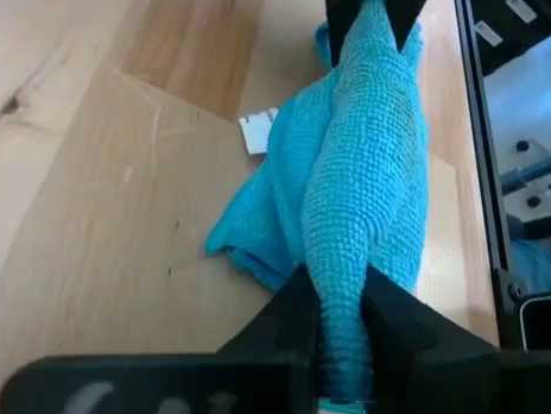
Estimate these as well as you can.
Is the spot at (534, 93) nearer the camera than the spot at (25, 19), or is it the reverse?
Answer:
spot at (25, 19)
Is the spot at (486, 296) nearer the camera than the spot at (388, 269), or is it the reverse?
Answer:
spot at (388, 269)
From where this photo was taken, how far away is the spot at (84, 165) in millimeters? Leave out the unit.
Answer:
102
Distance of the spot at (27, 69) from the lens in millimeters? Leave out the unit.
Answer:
102
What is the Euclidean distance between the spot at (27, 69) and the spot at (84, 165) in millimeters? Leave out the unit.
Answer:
29
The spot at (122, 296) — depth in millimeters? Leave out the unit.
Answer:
96
